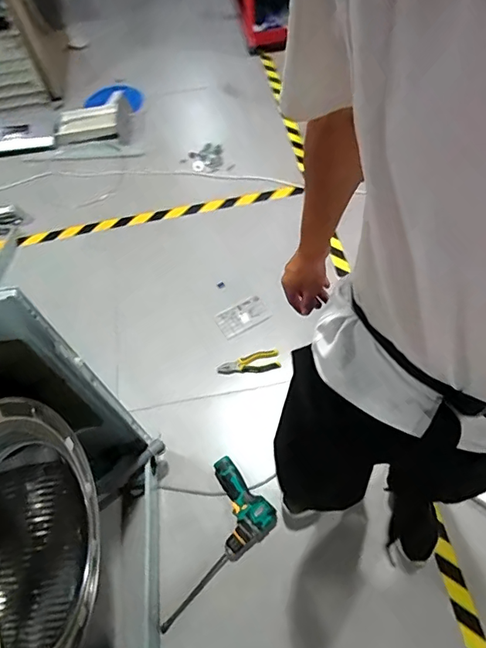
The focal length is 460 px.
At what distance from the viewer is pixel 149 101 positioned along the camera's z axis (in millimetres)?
2176

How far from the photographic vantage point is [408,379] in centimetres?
48.0

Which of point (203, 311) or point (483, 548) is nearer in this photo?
point (483, 548)

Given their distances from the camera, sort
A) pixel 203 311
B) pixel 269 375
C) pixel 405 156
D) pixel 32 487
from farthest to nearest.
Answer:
1. pixel 203 311
2. pixel 269 375
3. pixel 32 487
4. pixel 405 156

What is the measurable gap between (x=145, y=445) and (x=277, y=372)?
43.4cm

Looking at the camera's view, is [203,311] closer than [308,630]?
No

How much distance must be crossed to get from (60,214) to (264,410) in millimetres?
1156

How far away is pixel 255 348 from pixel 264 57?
1.383 meters

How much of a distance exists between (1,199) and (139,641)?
5.458ft

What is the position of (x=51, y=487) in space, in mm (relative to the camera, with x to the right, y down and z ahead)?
(-432, 370, 1049)

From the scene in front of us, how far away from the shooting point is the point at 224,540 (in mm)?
1184

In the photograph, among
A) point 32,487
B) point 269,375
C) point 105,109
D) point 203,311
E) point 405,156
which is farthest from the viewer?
point 105,109

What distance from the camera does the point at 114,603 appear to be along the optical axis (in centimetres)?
111.9

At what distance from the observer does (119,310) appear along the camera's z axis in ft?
5.226

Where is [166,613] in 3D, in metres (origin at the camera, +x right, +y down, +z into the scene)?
(-0.179, 0.680, 1.095)

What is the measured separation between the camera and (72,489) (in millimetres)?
1080

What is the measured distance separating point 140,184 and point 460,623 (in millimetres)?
1739

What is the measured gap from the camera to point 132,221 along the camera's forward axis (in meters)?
1.757

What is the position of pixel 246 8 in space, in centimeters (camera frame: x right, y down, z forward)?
(1.5, -137.4, 199.2)

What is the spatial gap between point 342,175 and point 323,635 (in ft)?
3.479

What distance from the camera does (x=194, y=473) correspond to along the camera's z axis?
1273 millimetres

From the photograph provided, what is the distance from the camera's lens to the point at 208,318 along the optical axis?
4.979ft

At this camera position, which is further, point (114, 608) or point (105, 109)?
point (105, 109)
